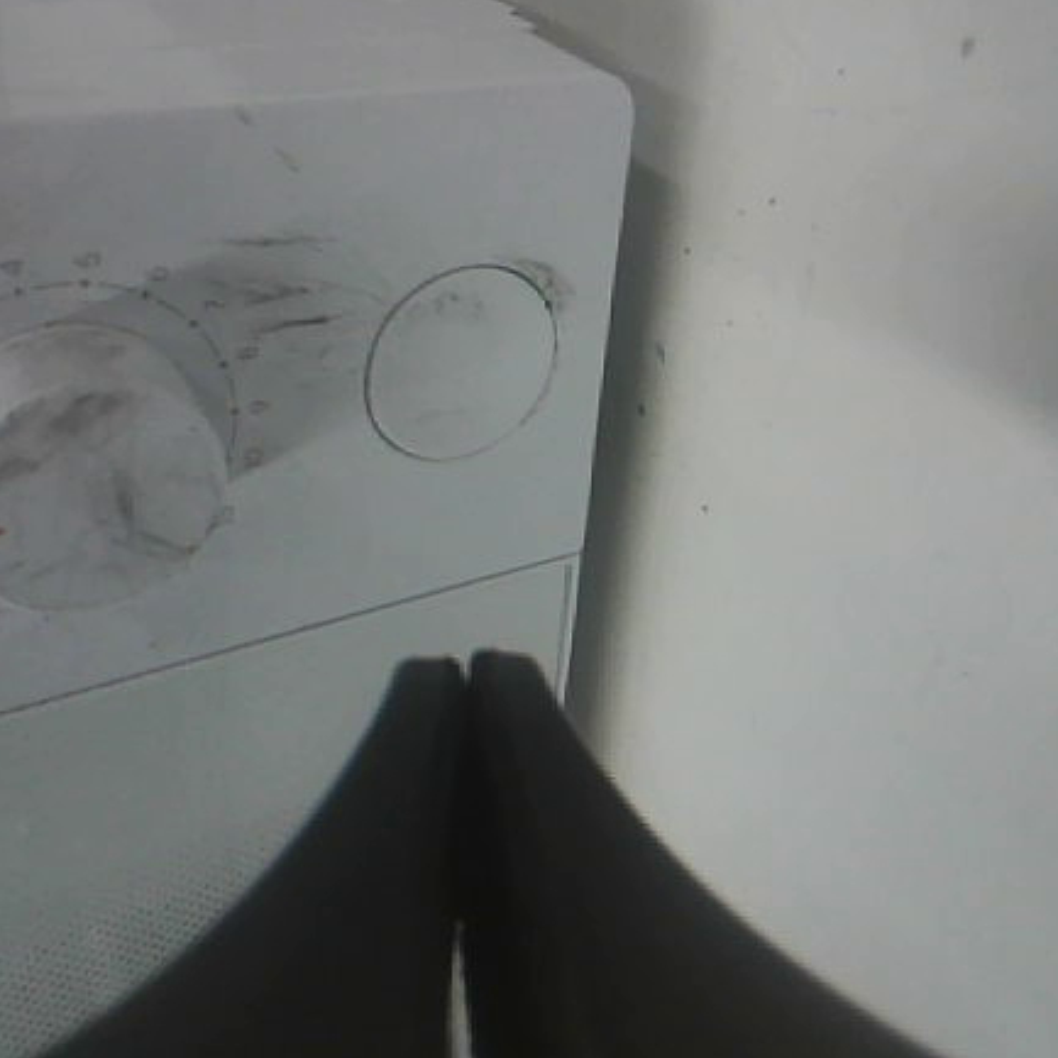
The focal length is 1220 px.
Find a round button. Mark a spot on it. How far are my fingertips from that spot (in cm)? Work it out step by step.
Where the fingertips would meet: pixel (461, 747), depth: about 12.0 cm
Round button: pixel (460, 362), depth: about 20.0 cm
Ahead = object depth - fingertip depth = 20.0 - 12.0 = 8.0 cm
Right of the fingertips: about 0.0 cm
Down from the fingertips: about -4.2 cm
Straight-line distance = sqrt(ahead^2 + right^2 + down^2) = sqrt(8.0^2 + 0.0^2 + (-4.2)^2) = 9.0 cm
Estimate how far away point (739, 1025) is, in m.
0.06
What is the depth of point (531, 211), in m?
0.19
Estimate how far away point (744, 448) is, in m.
0.21
